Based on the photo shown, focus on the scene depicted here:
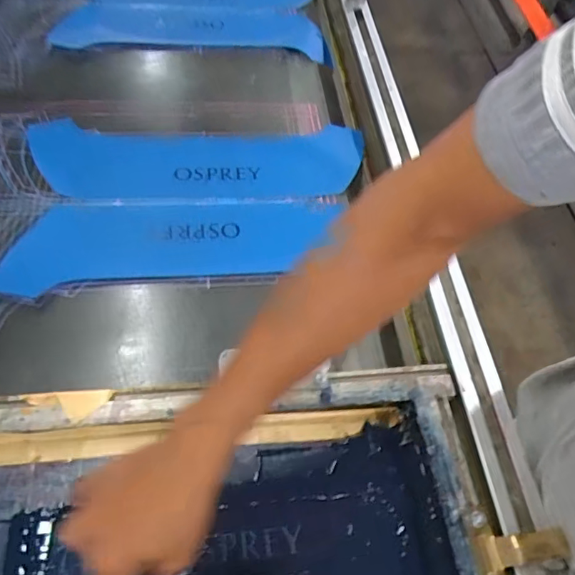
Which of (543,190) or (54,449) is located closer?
(543,190)

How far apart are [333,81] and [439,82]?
1060 mm

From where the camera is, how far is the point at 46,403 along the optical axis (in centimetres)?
50.6

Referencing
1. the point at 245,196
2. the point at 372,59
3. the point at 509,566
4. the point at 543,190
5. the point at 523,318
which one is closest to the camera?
the point at 543,190

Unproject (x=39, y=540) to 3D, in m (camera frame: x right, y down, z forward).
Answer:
(-0.231, 0.235, 0.465)

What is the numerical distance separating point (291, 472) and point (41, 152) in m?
0.542

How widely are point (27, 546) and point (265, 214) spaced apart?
18.34 inches

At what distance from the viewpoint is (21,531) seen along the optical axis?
0.467m

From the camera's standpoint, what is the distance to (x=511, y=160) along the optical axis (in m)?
0.273

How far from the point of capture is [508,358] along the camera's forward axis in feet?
4.731

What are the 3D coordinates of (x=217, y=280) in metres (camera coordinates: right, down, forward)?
(-0.089, -0.009, 0.632)

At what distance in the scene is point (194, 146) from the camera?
2.335 ft

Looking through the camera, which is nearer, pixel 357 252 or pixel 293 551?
pixel 357 252

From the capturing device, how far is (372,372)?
0.565m

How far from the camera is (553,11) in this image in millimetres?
1584

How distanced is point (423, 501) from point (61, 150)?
63.5 centimetres

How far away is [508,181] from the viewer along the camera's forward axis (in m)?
0.281

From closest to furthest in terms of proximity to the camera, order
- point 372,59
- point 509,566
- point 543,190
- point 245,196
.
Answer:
point 543,190 → point 509,566 → point 245,196 → point 372,59

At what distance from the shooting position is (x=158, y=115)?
76.4cm

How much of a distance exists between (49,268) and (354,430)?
40.3cm

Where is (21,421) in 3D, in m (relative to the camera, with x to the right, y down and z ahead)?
(-0.263, 0.133, 0.495)

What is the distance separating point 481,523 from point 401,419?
0.127 metres

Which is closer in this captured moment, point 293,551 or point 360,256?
point 360,256
